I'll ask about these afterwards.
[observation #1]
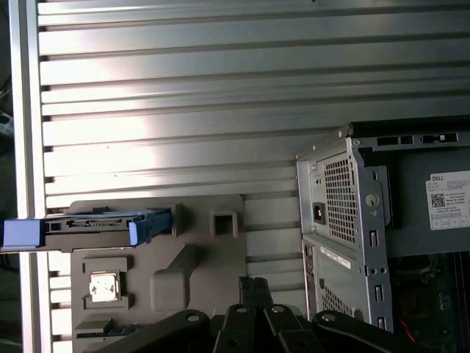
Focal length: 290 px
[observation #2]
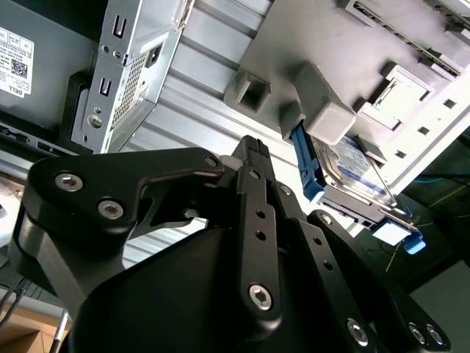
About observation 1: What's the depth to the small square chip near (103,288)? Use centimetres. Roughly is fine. 35 cm.
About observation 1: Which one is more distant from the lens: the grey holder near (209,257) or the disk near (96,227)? The grey holder.
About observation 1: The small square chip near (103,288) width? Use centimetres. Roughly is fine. 4 cm.
